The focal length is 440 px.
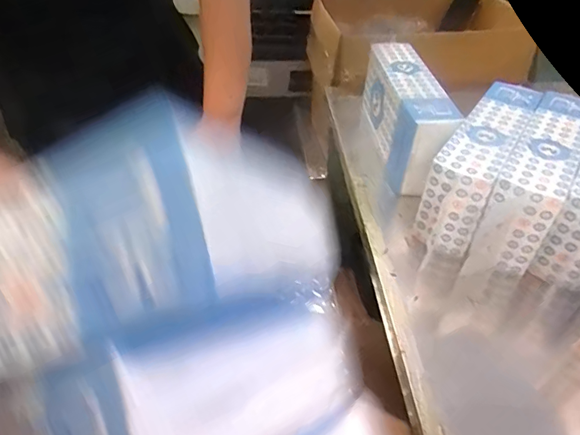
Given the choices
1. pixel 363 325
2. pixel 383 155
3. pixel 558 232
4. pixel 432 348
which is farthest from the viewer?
pixel 363 325

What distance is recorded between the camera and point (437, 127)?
71.8 cm

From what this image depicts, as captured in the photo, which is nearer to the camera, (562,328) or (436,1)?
(562,328)

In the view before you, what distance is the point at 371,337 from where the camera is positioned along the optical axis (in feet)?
4.108

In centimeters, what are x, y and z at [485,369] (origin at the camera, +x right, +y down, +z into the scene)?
(33.1, 25.7, 75.0)

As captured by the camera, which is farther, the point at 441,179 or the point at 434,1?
the point at 434,1

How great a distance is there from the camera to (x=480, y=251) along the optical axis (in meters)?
0.654

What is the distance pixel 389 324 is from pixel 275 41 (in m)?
1.280

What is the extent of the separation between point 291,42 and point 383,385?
124.1 cm

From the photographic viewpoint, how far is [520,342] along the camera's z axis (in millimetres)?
721

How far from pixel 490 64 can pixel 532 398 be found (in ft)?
2.753

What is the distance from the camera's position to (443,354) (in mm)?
778

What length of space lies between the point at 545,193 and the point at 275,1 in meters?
1.191

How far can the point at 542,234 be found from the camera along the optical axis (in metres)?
0.625

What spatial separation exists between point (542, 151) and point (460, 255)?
0.196 meters

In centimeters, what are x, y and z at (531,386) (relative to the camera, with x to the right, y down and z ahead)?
(38.8, 27.2, 71.3)

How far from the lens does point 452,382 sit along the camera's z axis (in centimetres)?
76.9

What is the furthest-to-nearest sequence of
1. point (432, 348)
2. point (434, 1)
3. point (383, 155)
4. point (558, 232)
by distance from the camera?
point (434, 1) → point (383, 155) → point (432, 348) → point (558, 232)

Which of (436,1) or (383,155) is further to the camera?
(436,1)

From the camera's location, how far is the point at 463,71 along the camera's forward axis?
3.784ft

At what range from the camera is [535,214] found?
60.8 cm

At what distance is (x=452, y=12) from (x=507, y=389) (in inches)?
44.35

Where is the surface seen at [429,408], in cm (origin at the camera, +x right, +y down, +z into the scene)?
(16.5, 22.7, 52.5)
